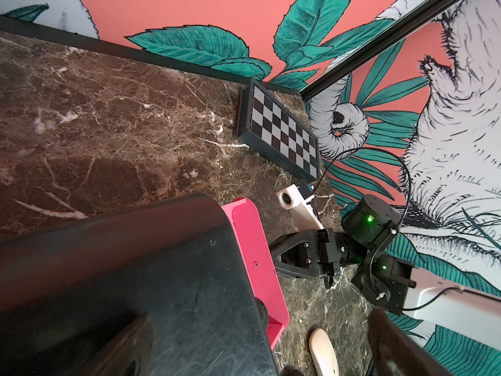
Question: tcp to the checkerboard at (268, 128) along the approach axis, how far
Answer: 41.1cm

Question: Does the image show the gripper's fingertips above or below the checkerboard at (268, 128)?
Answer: Below

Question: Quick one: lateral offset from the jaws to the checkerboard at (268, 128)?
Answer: Right: 1.9cm

